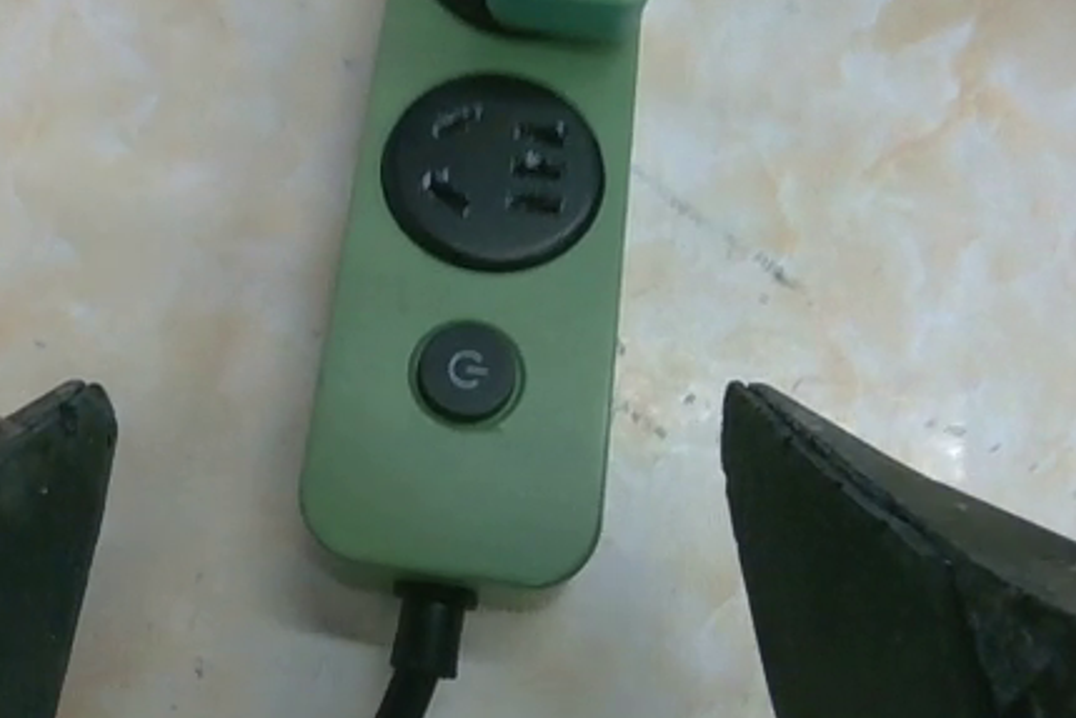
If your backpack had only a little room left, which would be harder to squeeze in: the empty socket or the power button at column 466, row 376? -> The empty socket.
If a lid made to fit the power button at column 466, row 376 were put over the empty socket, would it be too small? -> Yes.
